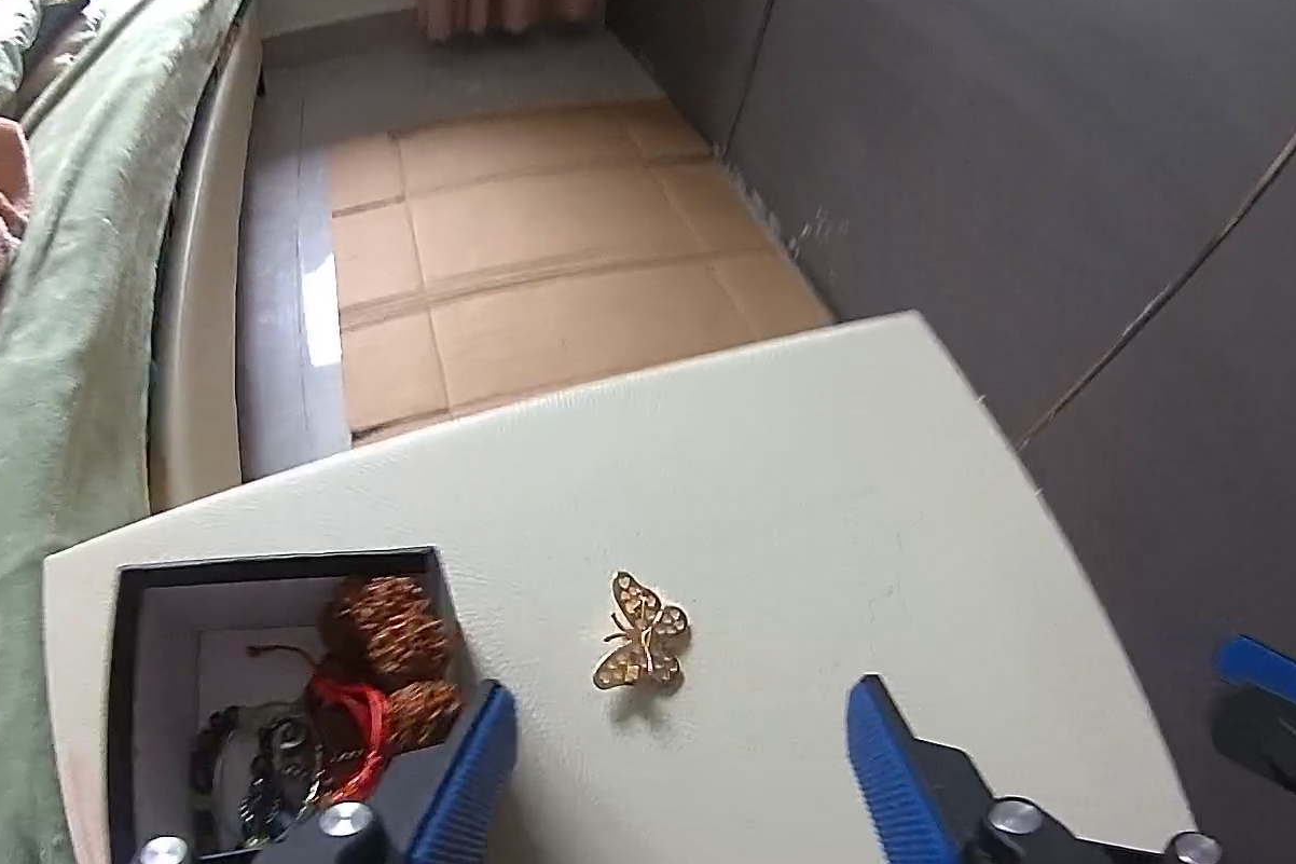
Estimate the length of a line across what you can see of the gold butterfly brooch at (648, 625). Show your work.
Physical size ≈ 3.4 cm
Edge pixels: (636, 687), (655, 591)
Apparent size = √((655 - 636)² + (687 - 591)²) = 98 px
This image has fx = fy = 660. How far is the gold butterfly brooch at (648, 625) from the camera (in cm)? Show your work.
Depth = focal length × physical size / apparent size = 660 × 3.4 / 98 = 22.9 cm
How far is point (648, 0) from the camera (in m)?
1.120
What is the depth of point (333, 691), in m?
0.169
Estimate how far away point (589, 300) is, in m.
0.897
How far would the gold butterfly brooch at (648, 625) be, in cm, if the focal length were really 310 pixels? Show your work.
Depth = focal length × physical size / apparent size = 310 × 3.4 / 98 = 10.8 cm
